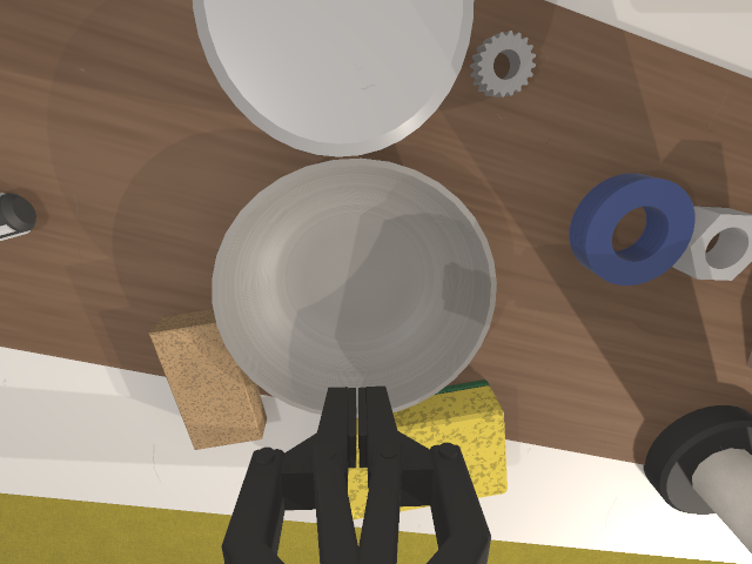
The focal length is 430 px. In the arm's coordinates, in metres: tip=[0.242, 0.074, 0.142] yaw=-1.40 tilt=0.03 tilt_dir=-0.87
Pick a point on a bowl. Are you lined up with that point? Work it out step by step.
Bowl: pixel (354, 284)
Spot straight below the gripper: (350, 269)
Gap right in the picture ≈ 0.001 m
Gap up in the picture ≈ -0.009 m
Picture right, in the arm's axes = (cos(yaw), sin(yaw)) = (cos(-1.40), sin(-1.40)) = (0.170, -0.985)
Picture up, in the arm's axes = (-sin(yaw), cos(yaw)) = (0.985, 0.170)
Move = gap right × picture right + gap up × picture up = 0.001 × (0.170, -0.985) + (-0.009) × (0.985, 0.170) = (-0.009, -0.003) m
New position = tip + move = (0.242, 0.074) + (-0.009, -0.003) = (0.233, 0.071) m
Length of the move = √((-0.009)² + (-0.003)²) = 0.009 m
Lined up (within 0.02 m)? 0.009 < 0.02, so yes
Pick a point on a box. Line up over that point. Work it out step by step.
Box: pixel (207, 382)
Spot straight below the gripper: (350, 269)
Gap right in the picture ≈ -0.085 m
Gap up in the picture ≈ -0.062 m
Picture right, in the arm's axes = (cos(yaw), sin(yaw)) = (cos(-1.40), sin(-1.40)) = (0.170, -0.985)
Picture up, in the arm's axes = (-sin(yaw), cos(yaw)) = (0.985, 0.170)
Move = gap right × picture right + gap up × picture up = -0.085 × (0.170, -0.985) + (-0.062) × (0.985, 0.170) = (-0.076, 0.073) m
New position = tip + move = (0.242, 0.074) + (-0.076, 0.073) = (0.166, 0.147) m
Length of the move = √((-0.076)² + 0.073²) = 0.105 m
Lined up before moving (within 0.02 m)? 0.105 ≥ 0.02, so no
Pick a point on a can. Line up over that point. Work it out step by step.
Can: pixel (335, 66)
Spot straight below the gripper: (350, 269)
Gap right in the picture ≈ -0.004 m
Gap up in the picture ≈ 0.099 m
Picture right, in the arm's axes = (cos(yaw), sin(yaw)) = (cos(-1.40), sin(-1.40)) = (0.170, -0.985)
Picture up, in the arm's axes = (-sin(yaw), cos(yaw)) = (0.985, 0.170)
Move = gap right × picture right + gap up × picture up = -0.004 × (0.170, -0.985) + 0.099 × (0.985, 0.170) = (0.097, 0.021) m
New position = tip + move = (0.242, 0.074) + (0.097, 0.021) = (0.339, 0.095) m
Length of the move = √(0.097² + 0.021²) = 0.099 m
Lined up before moving (within 0.02 m)? 0.099 ≥ 0.02, so no
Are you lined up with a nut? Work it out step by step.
Nut: pixel (725, 249)
Spot straight below the gripper: (350, 269)
Gap right in the picture ≈ 0.224 m
Gap up in the picture ≈ 0.010 m
Picture right, in the arm's axes = (cos(yaw), sin(yaw)) = (cos(-1.40), sin(-1.40)) = (0.170, -0.985)
Picture up, in the arm's axes = (-sin(yaw), cos(yaw)) = (0.985, 0.170)
Move = gap right × picture right + gap up × picture up = 0.224 × (0.170, -0.985) + 0.010 × (0.985, 0.170) = (0.048, -0.219) m
New position = tip + move = (0.242, 0.074) + (0.048, -0.219) = (0.290, -0.145) m
Length of the move = √(0.048² + (-0.219)²) = 0.224 m
Lined up (within 0.02 m)? 0.224 ≥ 0.02, so no
